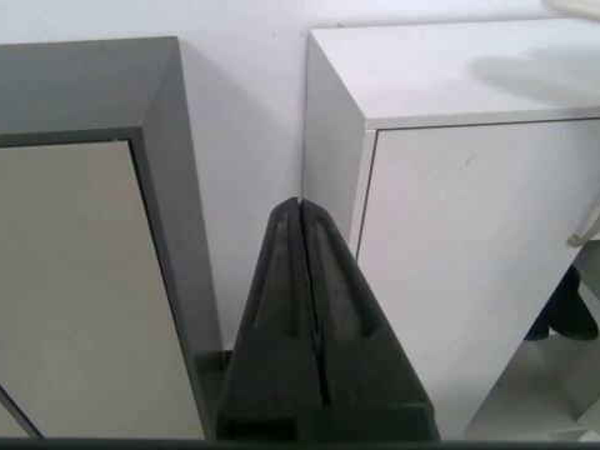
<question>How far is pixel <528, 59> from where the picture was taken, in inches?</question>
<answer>16.2 in</answer>
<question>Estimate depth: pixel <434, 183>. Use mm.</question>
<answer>349 mm</answer>
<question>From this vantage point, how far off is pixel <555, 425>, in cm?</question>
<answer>73.2 cm</answer>
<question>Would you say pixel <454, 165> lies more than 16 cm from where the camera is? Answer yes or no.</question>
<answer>yes</answer>
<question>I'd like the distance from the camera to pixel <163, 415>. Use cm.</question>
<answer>54.4 cm</answer>
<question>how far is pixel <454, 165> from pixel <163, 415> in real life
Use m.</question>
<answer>0.483 m</answer>
